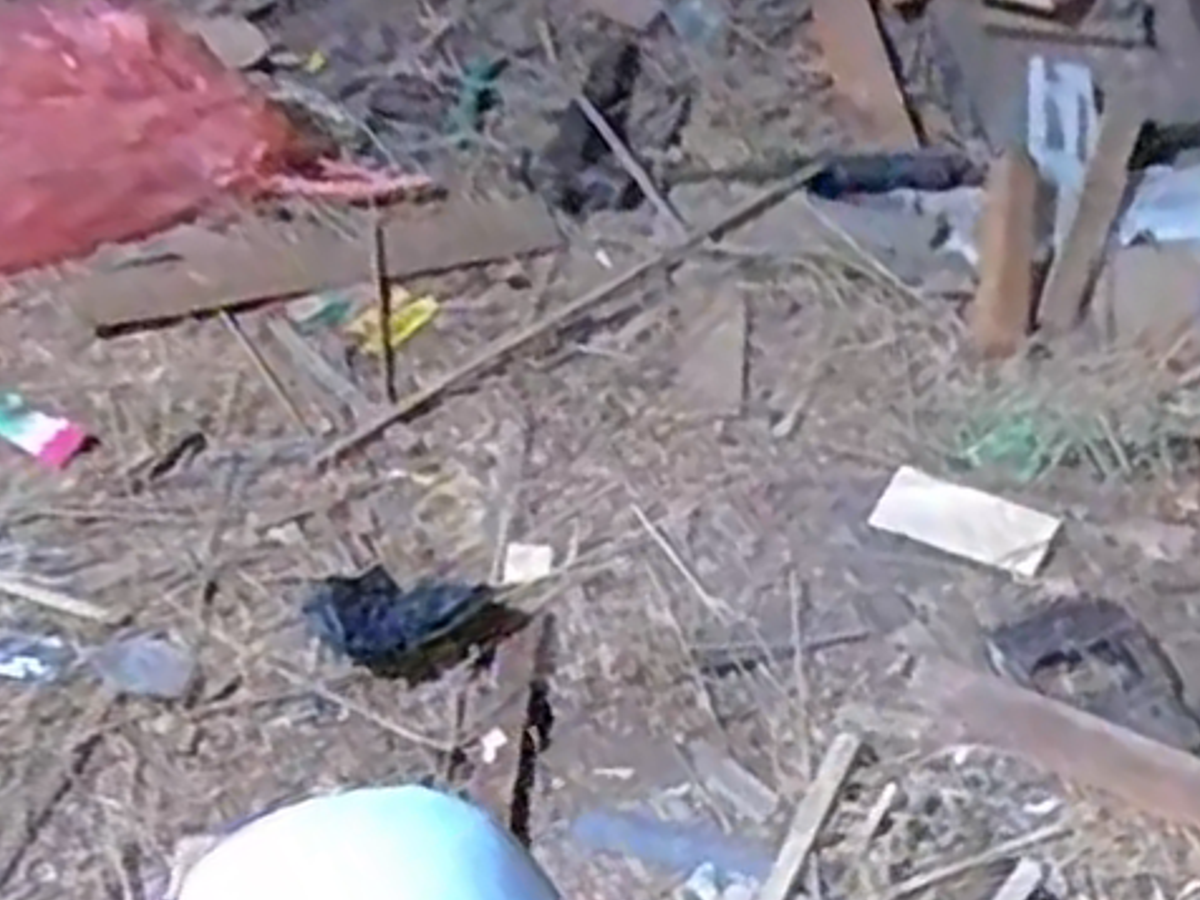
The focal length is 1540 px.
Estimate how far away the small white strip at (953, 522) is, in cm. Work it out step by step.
Edge pixels: (880, 495), (1050, 551)
True size: about 12.9 cm
Size in the image = sqrt((1050 - 880)^2 + (551 - 495)^2) = 179 px
Depth = focal length * true size / size in the image = 1540 * 12.9 / 179 = 111.0 cm
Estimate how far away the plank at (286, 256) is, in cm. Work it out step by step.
Edge pixels: (70, 300), (548, 210)
True size: about 39.6 cm
Size in the image = sqrt((548 - 70)^2 + (300 - 210)^2) = 486 px
Depth = focal length * true size / size in the image = 1540 * 39.6 / 486 = 125.5 cm
